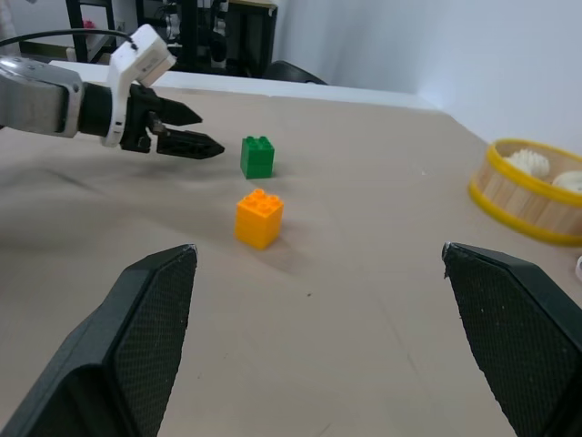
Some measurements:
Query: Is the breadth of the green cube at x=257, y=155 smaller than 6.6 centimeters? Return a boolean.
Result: true
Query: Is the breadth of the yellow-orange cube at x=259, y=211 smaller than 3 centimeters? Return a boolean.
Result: false
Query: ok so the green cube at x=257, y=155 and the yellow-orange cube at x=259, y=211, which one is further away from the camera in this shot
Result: the green cube
